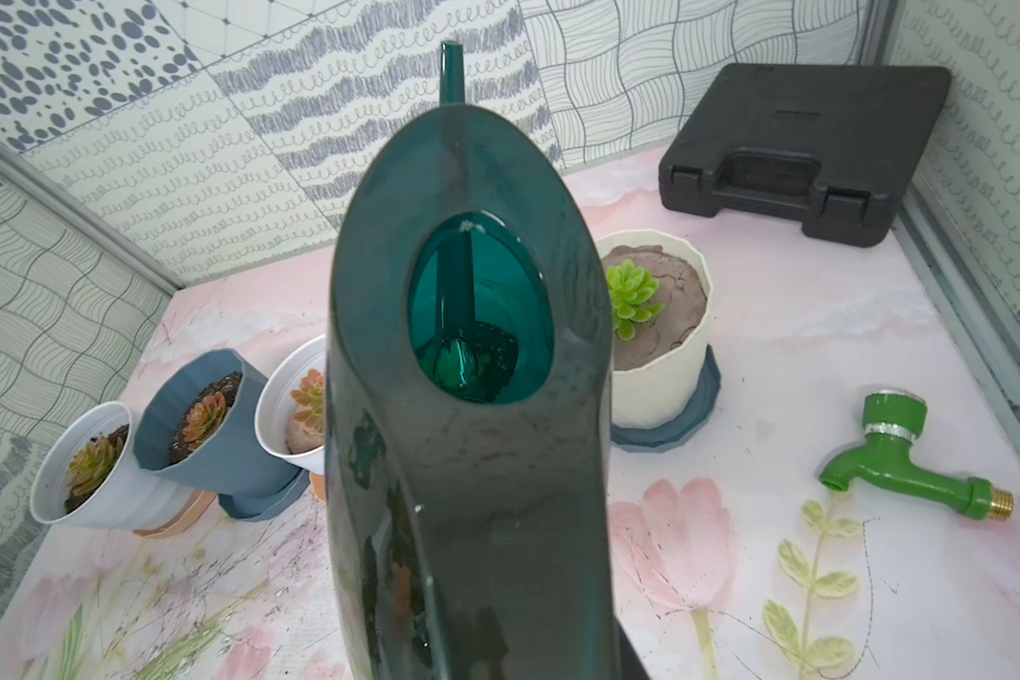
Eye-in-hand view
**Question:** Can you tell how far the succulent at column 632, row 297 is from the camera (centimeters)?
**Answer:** About 35.1 cm from the camera.

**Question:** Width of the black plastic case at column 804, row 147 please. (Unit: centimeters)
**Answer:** Approximately 23.1 cm.

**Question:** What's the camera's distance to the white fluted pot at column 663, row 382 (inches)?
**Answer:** 13.5 in or so.

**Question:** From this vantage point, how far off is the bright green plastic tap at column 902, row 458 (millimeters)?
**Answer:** I'd say 334 mm.

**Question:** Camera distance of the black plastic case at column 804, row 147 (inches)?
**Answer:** About 18.0 in from the camera.

